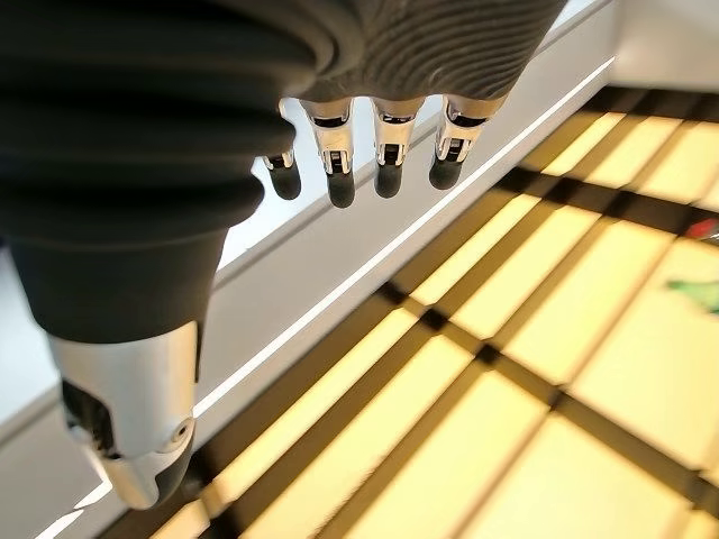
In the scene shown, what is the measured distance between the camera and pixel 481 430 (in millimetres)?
653

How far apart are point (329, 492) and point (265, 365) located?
28.6 cm

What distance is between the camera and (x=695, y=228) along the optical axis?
0.785 metres

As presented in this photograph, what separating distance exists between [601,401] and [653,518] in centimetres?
17.7

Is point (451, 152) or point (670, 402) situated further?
point (670, 402)

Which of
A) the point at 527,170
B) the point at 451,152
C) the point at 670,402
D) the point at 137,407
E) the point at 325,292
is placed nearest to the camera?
the point at 137,407

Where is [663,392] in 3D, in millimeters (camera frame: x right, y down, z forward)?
(542, 182, 594)

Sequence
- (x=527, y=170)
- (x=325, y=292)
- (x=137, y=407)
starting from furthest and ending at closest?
(x=527, y=170), (x=325, y=292), (x=137, y=407)

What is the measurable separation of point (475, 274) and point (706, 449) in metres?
0.516

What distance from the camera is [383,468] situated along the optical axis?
65.9 cm

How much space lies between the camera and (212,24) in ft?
0.142

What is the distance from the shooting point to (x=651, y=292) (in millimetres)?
721

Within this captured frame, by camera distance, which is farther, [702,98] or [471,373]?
[702,98]

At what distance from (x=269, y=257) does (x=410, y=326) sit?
1.223ft

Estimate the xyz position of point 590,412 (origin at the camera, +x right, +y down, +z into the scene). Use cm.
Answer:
(43.0, 22.1, 61.3)

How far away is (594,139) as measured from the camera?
3.708 ft

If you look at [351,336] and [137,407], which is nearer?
[137,407]

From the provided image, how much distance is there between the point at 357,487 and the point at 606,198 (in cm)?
95.4

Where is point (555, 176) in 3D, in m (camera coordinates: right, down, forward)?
(0.643, -0.323, 1.069)

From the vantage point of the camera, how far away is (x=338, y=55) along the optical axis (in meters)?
0.061

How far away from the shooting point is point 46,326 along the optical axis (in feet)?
0.177

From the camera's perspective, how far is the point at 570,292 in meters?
0.784

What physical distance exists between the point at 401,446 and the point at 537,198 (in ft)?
2.631
